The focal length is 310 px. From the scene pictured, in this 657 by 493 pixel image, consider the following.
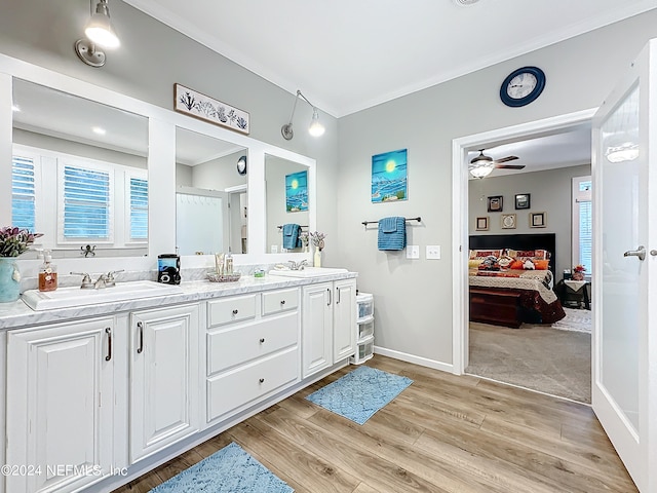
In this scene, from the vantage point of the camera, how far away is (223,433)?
1914mm

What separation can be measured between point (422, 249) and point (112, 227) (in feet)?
8.17

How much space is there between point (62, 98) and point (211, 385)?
1812mm

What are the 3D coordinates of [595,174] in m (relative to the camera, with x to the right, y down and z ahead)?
(1.78, -0.48, 2.07)

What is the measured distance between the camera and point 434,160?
2.92 meters

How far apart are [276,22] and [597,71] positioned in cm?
226

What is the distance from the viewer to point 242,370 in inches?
77.3

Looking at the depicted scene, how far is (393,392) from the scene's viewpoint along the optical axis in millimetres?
2418

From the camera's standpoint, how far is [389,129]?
3.21 m

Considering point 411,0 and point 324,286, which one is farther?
point 324,286

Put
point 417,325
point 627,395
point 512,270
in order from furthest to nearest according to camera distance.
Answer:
1. point 512,270
2. point 417,325
3. point 627,395

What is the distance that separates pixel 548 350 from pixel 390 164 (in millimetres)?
2627

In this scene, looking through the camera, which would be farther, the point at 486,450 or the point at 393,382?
the point at 393,382

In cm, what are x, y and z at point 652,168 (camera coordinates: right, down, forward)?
(140, -33, 134)

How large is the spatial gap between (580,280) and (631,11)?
4764 mm

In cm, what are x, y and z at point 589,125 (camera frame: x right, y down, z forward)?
(190, -88, 226)

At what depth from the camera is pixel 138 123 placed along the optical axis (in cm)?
201

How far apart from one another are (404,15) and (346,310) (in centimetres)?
230

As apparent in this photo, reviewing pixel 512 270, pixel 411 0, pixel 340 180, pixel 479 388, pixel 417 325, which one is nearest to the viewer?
pixel 411 0

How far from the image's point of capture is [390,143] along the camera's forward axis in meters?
3.20

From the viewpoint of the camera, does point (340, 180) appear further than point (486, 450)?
Yes

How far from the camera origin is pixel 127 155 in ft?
6.44

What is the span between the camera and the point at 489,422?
201cm
